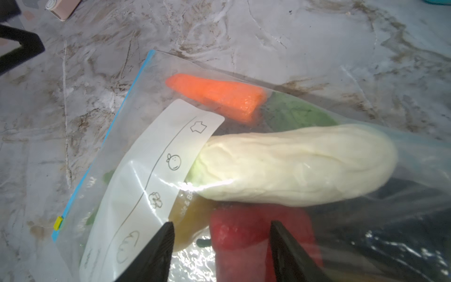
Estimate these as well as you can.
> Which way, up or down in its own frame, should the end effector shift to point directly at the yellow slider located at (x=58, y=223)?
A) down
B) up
A
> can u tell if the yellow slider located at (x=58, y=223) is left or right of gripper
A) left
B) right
A
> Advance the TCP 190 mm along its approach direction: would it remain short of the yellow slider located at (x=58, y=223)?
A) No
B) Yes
A
